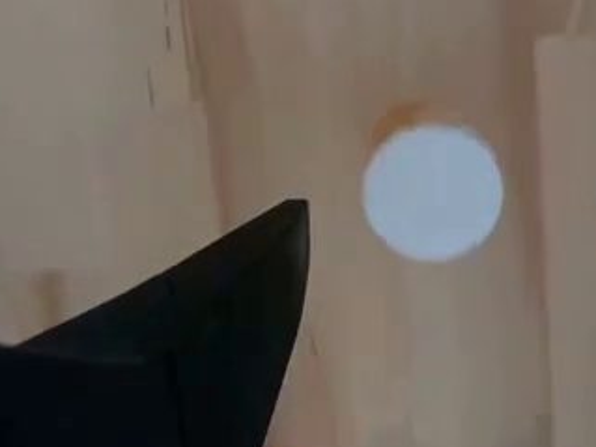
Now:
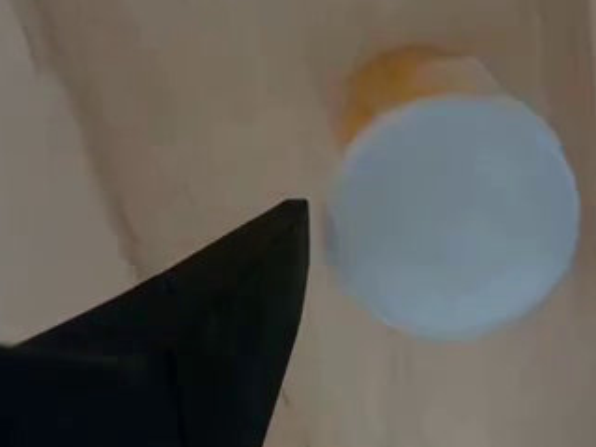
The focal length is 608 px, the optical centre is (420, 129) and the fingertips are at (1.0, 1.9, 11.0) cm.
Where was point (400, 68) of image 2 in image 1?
[408, 113]
